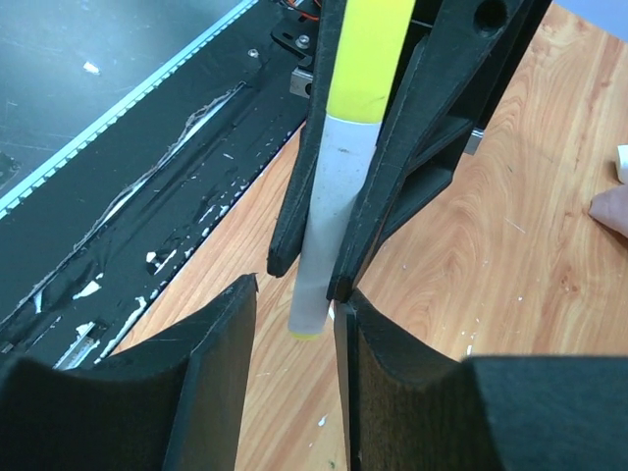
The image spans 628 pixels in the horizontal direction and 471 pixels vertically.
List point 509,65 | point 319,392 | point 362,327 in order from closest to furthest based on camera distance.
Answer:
point 362,327 < point 509,65 < point 319,392

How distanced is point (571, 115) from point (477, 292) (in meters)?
0.271

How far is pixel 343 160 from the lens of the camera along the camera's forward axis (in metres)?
0.099

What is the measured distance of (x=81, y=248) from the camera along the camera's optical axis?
287 mm

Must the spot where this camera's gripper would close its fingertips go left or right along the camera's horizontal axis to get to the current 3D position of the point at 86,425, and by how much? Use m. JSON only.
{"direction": "left", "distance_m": 0.017}

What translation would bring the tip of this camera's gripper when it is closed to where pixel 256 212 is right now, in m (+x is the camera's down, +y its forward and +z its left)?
(-0.037, 0.181, 0.037)

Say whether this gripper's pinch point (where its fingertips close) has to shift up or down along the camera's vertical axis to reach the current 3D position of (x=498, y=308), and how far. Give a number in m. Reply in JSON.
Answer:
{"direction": "down", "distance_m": 0.040}

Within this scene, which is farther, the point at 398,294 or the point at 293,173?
the point at 398,294

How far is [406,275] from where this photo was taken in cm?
33.5

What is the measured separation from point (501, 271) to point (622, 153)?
0.200 meters

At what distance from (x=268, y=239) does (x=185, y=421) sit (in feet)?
0.839

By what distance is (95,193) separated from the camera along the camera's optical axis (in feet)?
1.000

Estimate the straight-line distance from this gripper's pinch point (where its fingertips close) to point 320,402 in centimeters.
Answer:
16.0

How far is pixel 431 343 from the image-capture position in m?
0.315

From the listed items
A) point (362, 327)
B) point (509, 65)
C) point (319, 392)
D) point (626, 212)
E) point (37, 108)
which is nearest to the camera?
point (362, 327)

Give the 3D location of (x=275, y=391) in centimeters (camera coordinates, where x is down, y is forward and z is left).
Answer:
(10.2, 27.6, 2.5)

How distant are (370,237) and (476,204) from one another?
307 mm

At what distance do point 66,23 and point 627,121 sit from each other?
0.598 metres

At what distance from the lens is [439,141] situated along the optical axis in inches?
5.12

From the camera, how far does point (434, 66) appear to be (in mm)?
107

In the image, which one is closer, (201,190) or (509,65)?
(509,65)

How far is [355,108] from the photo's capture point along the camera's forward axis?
0.090 m

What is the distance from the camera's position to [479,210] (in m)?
0.380

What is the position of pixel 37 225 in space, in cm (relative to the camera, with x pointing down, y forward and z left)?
(-0.7, 28.6, 18.9)

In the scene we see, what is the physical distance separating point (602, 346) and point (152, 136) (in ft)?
1.327

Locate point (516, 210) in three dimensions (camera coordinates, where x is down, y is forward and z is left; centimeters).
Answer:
(-2.3, 39.0, -18.8)

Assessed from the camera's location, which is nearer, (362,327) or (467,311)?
(362,327)
